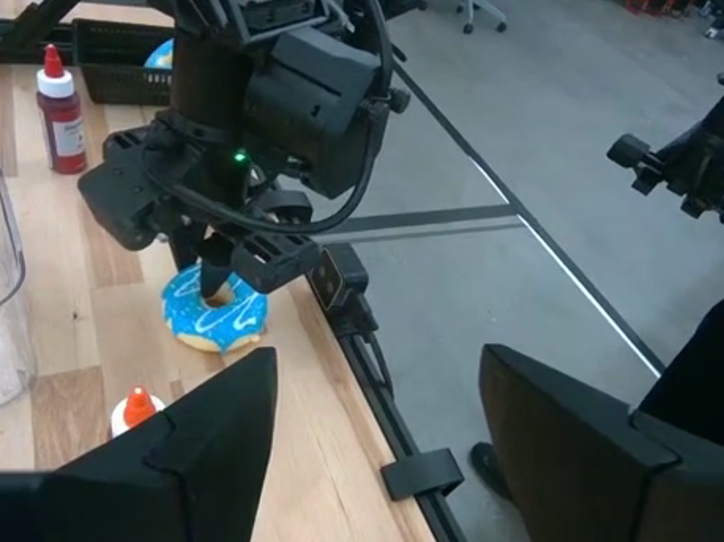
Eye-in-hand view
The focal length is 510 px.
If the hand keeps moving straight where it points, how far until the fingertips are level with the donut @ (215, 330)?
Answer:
Around 25.6 cm
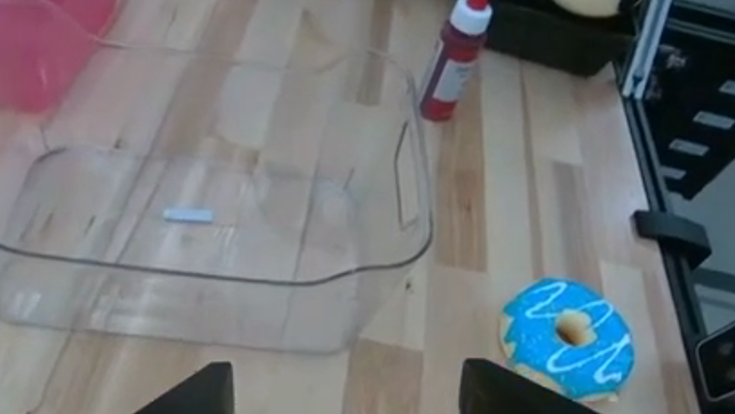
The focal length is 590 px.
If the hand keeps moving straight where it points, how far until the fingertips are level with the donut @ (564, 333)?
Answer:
Around 24.3 cm
